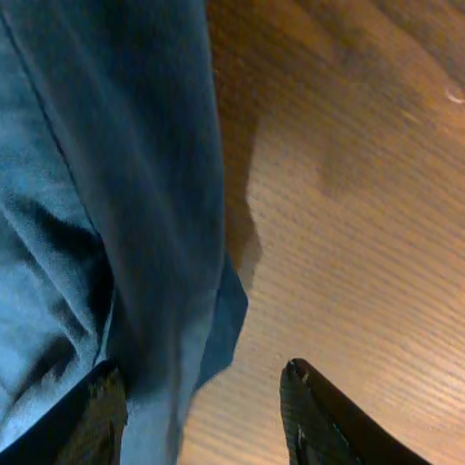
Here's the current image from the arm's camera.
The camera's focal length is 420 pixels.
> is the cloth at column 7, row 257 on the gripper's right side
Nope.
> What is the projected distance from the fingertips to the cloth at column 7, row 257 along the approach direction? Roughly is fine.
0.04 metres.
